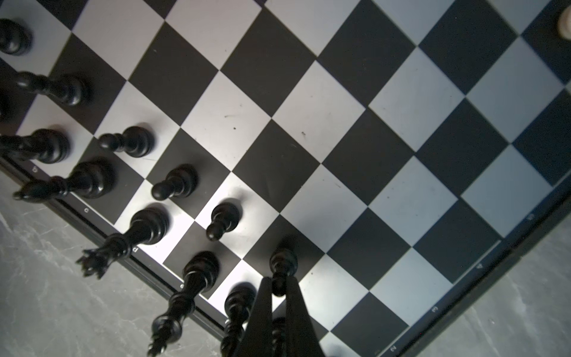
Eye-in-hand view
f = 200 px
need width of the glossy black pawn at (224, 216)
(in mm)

14 mm

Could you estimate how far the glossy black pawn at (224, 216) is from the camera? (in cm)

10.8 cm

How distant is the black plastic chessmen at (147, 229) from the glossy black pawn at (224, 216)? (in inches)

1.7 in

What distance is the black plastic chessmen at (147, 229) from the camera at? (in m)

0.108 m

